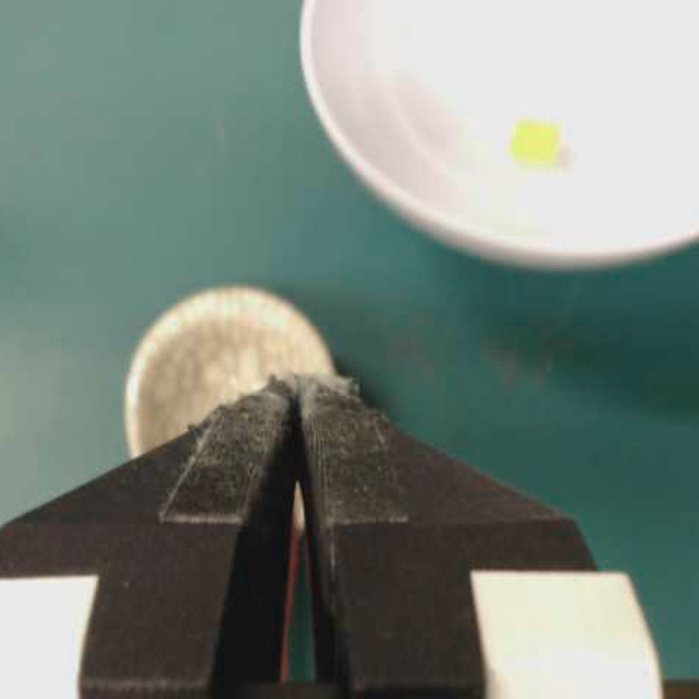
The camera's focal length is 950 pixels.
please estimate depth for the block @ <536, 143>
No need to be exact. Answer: 0.32 m
